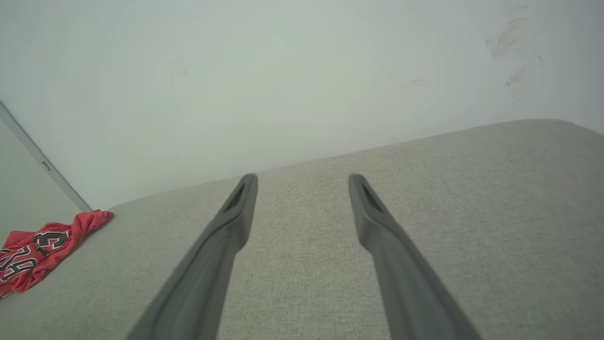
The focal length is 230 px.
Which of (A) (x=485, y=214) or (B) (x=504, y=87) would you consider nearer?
(A) (x=485, y=214)

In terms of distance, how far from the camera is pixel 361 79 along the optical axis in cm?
54.3

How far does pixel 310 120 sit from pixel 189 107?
0.34m

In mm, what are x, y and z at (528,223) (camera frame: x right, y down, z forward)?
(225, 56, 216)

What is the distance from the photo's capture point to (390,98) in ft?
1.82

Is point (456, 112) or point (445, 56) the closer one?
point (445, 56)

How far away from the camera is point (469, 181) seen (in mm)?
288

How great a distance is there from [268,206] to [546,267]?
1.041 ft

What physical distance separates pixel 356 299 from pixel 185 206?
15.12 inches

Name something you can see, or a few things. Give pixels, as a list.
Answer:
- garment (43, 247)

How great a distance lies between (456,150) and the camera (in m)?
0.35

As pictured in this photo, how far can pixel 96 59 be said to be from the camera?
0.61 m

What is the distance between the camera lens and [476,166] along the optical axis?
30.8 centimetres

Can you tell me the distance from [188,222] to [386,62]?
20.74 inches

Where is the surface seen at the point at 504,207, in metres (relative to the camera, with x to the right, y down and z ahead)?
(0.219, 0.044, 0.239)

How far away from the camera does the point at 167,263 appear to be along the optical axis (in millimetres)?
318

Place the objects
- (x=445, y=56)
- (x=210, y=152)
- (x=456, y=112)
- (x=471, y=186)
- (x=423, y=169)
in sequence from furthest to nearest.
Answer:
(x=210, y=152) → (x=456, y=112) → (x=445, y=56) → (x=423, y=169) → (x=471, y=186)

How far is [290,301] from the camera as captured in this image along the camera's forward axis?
8.70 inches
